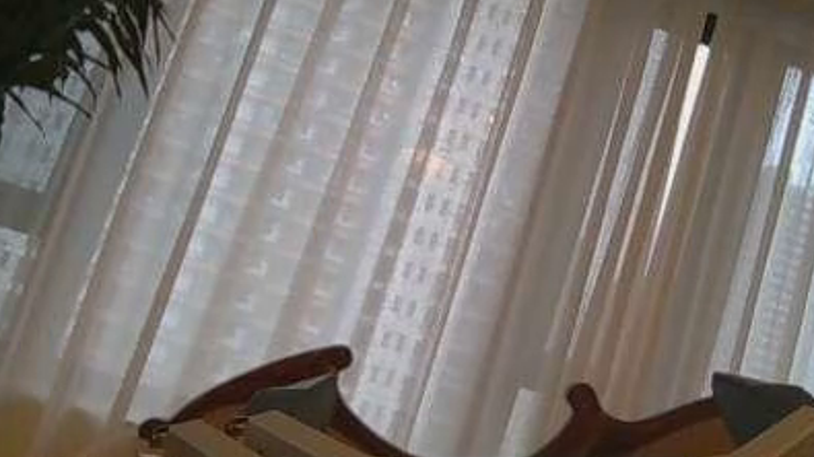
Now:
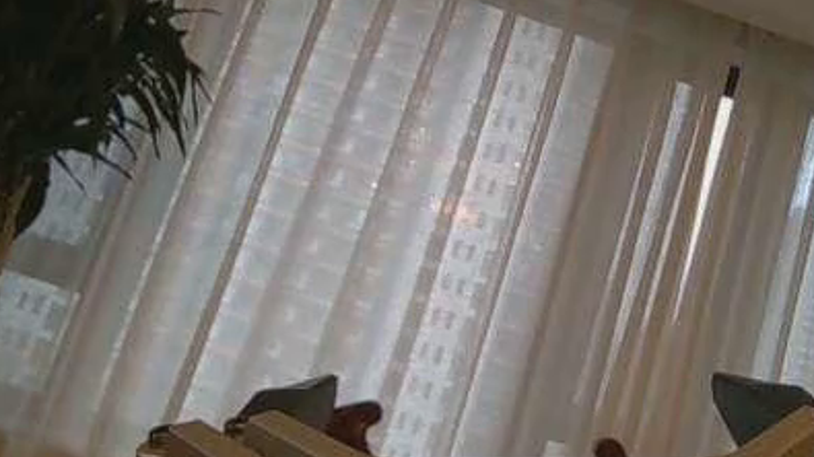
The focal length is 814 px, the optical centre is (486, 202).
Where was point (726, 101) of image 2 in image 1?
[702, 50]
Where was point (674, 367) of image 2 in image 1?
[646, 315]
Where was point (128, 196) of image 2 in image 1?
[89, 139]
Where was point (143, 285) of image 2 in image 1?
[107, 230]
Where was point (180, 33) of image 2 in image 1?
out of view
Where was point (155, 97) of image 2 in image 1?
[115, 34]
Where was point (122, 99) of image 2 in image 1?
[80, 35]
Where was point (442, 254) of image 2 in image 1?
[413, 208]
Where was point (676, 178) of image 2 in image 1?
[652, 125]
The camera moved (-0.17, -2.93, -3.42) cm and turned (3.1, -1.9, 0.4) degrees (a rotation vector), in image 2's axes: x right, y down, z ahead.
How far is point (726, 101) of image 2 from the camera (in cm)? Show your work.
In image 1: (702, 50)
Lens distortion: small
Without the rotation = (702, 50) rotated by (-3.1, 1.9, -0.4) degrees = (728, 92)
Shift in y = 92 - 101 = -9 px, too small to triangulate
Depth by eye ≈ 267.4 cm
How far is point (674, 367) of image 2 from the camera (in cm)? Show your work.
In image 1: (646, 315)
Lens distortion: small
Without the rotation = (646, 315) rotated by (-3.1, 1.9, -0.4) degrees = (677, 360)
Shift in y = 360 - 367 = -7 px, too small to triangulate
Depth by eye ≈ 249.5 cm
